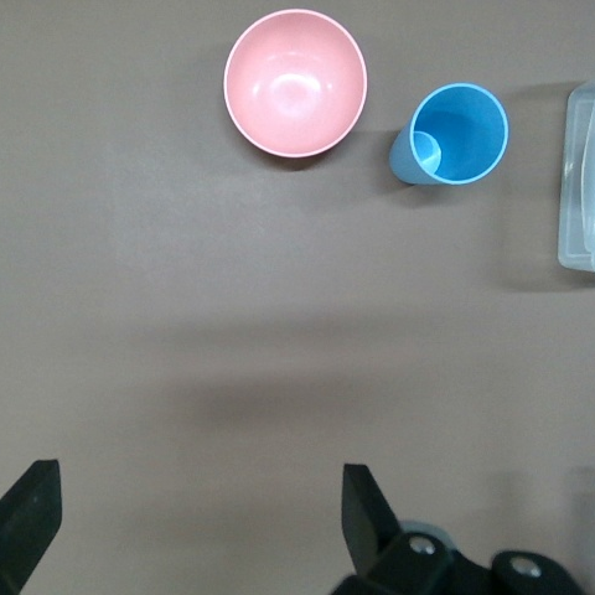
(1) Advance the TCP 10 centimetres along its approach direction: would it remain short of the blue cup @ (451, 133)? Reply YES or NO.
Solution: YES
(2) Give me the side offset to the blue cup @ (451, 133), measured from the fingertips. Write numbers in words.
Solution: Twenty-three centimetres to the right
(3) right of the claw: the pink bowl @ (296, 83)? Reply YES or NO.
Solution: YES
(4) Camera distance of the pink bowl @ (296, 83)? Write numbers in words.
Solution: Forty-nine centimetres
